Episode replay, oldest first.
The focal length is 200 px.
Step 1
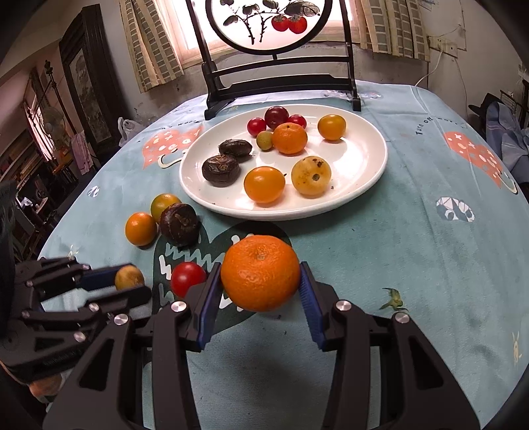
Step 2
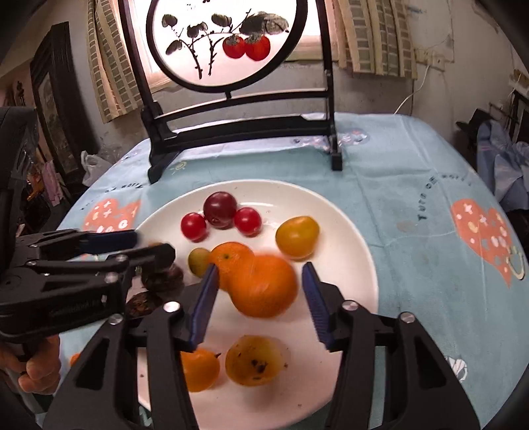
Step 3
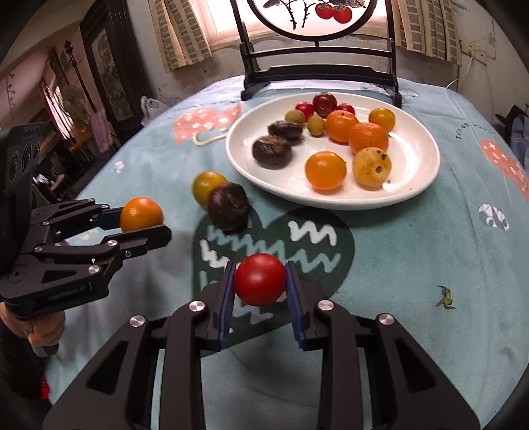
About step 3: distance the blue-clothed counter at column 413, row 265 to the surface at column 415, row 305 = 33 mm
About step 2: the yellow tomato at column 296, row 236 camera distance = 171 mm
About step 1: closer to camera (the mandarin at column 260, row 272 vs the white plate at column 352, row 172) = The mandarin
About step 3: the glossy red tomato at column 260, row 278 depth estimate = 102 mm
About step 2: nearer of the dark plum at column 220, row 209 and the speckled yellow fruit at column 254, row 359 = The speckled yellow fruit
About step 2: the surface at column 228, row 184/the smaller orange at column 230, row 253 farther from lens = The surface at column 228, row 184
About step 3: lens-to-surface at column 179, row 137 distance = 342 mm
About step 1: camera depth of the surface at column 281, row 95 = 458 mm
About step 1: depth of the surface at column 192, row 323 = 70 mm
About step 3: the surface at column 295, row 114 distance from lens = 248 mm
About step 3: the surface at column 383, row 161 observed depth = 149 mm
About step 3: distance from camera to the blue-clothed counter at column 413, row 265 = 121 mm
